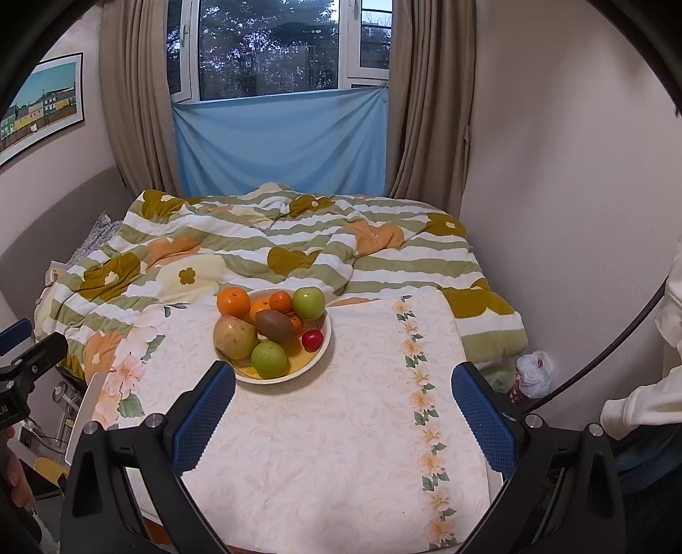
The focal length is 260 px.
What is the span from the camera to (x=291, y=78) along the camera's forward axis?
43.01 inches

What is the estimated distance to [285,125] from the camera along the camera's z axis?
50.28 inches

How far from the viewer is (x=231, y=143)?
1.314 metres

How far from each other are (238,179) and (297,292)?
140.4 cm

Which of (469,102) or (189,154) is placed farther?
(189,154)

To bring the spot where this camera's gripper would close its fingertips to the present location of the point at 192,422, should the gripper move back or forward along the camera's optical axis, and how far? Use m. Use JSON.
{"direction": "back", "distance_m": 0.061}

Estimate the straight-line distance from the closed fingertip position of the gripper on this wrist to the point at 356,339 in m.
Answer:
0.315

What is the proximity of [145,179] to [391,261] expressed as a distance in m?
1.540

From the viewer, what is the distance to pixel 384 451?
0.299 metres

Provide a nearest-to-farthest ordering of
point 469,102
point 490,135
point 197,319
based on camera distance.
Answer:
point 197,319, point 490,135, point 469,102

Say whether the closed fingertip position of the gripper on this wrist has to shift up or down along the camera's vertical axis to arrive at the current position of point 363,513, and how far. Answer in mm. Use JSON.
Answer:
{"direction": "down", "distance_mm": 234}

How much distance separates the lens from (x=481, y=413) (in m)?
0.080

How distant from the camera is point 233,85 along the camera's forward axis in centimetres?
107.5

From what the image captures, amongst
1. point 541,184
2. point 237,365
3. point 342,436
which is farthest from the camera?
point 541,184

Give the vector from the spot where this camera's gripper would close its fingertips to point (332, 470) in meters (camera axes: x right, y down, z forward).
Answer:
(-0.013, 0.193, 0.150)

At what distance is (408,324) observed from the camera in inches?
18.38

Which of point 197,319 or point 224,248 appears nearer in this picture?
point 197,319

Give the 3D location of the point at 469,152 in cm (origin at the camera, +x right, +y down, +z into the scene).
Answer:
(67.8, -74.0, 113.3)

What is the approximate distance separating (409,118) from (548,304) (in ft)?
3.610

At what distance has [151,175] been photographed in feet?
3.865

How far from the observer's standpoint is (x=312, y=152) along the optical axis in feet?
4.598

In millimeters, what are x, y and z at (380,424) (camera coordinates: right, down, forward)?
(53, 186, 329)

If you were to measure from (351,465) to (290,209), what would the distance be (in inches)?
43.97

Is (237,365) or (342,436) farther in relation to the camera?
(237,365)

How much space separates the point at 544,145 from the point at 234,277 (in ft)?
3.852

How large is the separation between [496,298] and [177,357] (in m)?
0.764

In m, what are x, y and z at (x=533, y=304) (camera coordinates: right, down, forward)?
(0.683, 0.047, 0.751)
